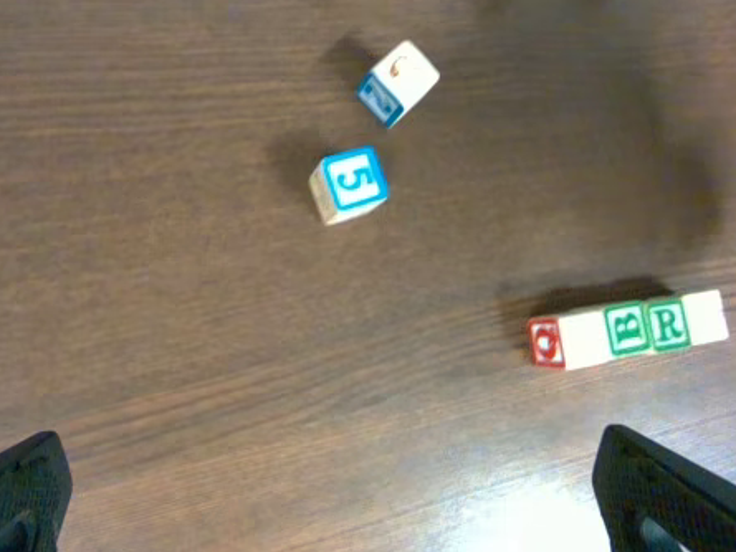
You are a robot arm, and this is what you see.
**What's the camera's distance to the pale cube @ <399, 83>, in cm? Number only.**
29.9

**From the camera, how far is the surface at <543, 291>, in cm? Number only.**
34.7

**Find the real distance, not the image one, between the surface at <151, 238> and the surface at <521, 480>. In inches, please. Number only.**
10.0

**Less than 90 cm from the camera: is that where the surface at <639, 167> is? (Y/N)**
Y

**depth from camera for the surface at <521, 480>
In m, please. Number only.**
0.326

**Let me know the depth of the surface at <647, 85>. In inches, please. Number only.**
15.7

